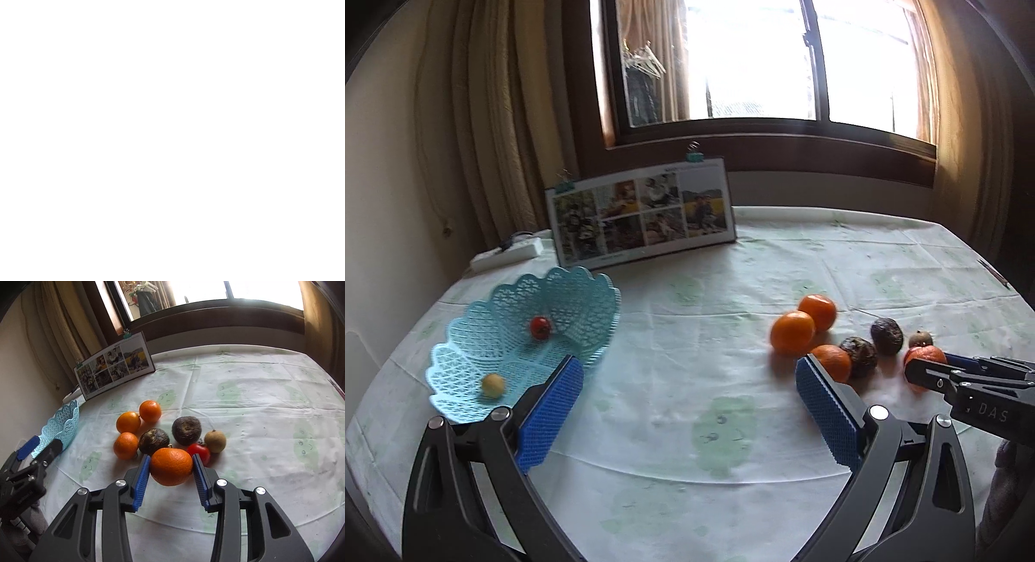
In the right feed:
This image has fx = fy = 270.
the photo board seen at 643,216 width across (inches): 5.4
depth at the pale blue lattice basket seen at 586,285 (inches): 10.9
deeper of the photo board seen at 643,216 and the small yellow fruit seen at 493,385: photo board
